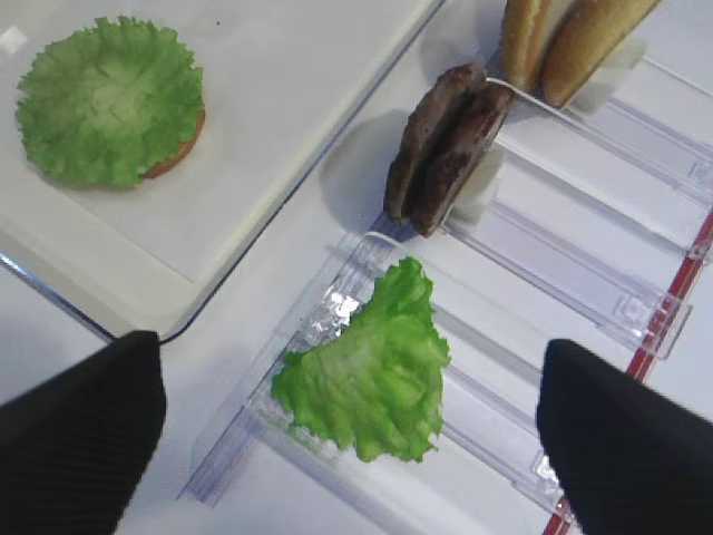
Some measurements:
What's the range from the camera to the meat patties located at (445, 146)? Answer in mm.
Around 259 mm

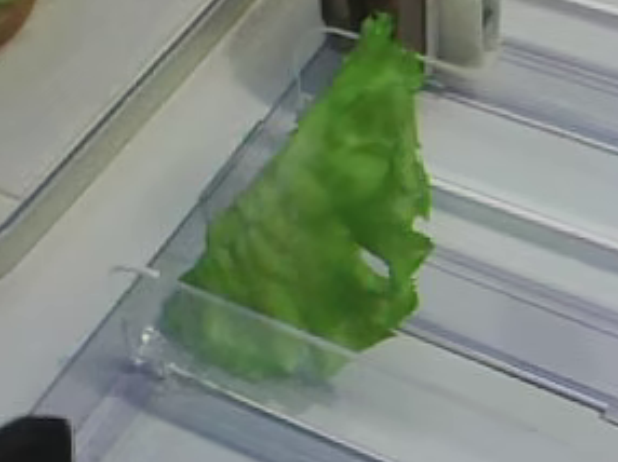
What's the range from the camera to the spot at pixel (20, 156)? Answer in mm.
Around 398 mm

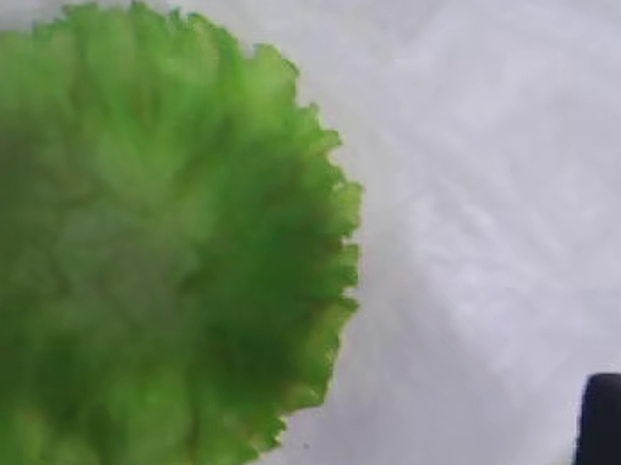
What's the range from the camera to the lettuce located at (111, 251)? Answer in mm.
Around 199 mm

